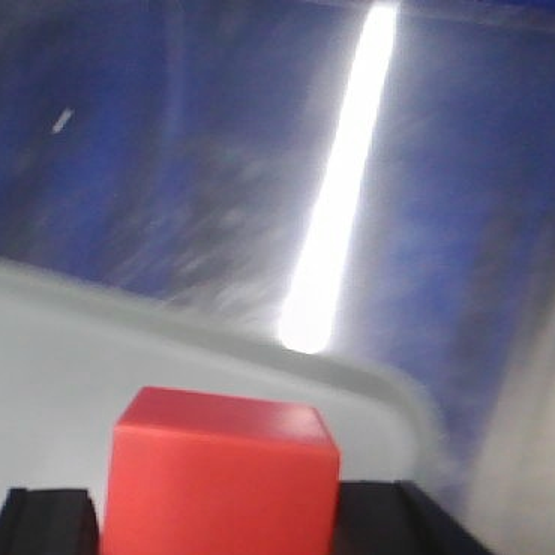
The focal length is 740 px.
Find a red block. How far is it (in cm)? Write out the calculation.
Pixel: (221, 495)
Endpoints: (106, 513), (329, 540)
Span in the image = sqrt((329 - 106)**2 + (540 - 513)**2) = 225 px
Actual span ~ 3.1 cm
Distance from the camera = focal length * actual span / span in the image = 740 * 3.1 / 225 = 10.2 cm
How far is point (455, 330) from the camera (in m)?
0.324
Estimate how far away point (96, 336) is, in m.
0.339
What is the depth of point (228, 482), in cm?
10.3
